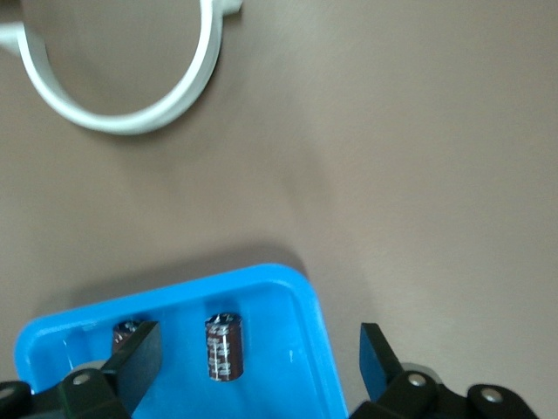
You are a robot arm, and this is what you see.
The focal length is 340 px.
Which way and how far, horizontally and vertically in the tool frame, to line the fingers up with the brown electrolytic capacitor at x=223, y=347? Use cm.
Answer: Go 3 cm left and 4 cm down.
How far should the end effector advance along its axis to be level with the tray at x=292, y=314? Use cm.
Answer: Approx. 12 cm.
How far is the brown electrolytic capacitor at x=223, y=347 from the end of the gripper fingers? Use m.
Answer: Something like 0.09 m.
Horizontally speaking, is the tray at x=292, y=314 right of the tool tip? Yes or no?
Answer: Yes.
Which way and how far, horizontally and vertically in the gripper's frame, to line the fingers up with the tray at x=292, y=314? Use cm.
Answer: Move the gripper 2 cm right and 3 cm down.
